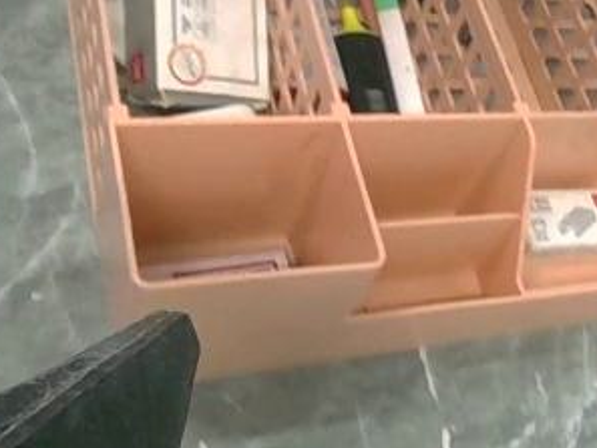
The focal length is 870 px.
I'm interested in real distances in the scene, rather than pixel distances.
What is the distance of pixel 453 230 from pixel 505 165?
0.037m

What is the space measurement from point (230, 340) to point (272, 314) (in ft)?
0.076

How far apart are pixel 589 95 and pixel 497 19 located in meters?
0.089

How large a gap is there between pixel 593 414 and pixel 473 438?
0.210 feet

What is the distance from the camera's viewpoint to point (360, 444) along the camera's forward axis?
354 mm

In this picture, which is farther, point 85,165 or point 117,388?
point 85,165

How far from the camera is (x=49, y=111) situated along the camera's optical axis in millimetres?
404

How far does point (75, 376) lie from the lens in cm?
11.3

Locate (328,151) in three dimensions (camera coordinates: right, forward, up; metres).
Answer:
(0.013, 0.334, 0.028)

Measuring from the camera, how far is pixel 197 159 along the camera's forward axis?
0.325 meters

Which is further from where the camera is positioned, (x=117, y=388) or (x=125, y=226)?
(x=125, y=226)

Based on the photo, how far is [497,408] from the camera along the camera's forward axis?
376 millimetres

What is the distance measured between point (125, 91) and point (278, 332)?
0.128 metres

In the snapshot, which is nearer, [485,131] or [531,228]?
[485,131]

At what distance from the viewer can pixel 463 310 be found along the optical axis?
355 mm

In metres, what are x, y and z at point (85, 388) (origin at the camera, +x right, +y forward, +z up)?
(-0.025, 0.109, -0.020)

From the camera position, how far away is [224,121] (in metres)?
0.312

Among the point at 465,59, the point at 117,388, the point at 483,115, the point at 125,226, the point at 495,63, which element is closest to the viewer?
the point at 117,388

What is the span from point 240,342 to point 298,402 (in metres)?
0.048

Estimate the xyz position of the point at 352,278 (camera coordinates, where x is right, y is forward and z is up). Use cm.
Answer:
(2.0, 30.1, -1.9)

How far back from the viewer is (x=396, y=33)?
44.5cm

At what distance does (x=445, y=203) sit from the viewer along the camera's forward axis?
1.265ft

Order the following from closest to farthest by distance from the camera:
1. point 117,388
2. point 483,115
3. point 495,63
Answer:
point 117,388
point 483,115
point 495,63
